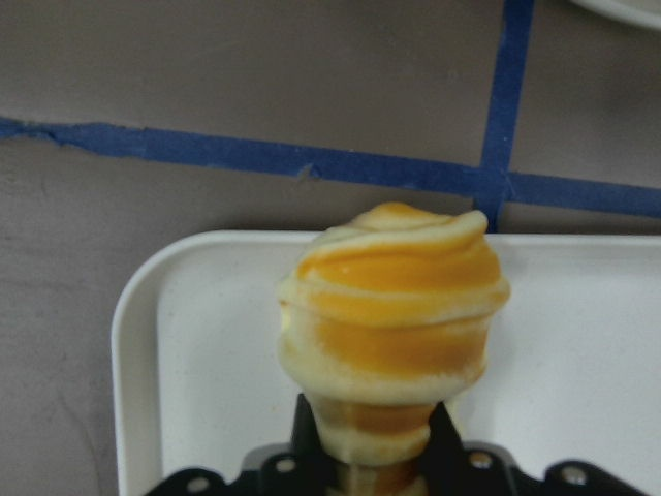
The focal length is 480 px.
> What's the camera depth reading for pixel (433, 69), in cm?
15.2
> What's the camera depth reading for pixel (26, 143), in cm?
14.5
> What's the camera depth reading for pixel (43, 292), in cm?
15.2
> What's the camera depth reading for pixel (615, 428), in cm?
17.5
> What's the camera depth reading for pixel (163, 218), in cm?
15.2
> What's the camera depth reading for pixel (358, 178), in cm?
15.5
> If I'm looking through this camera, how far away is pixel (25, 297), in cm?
15.2
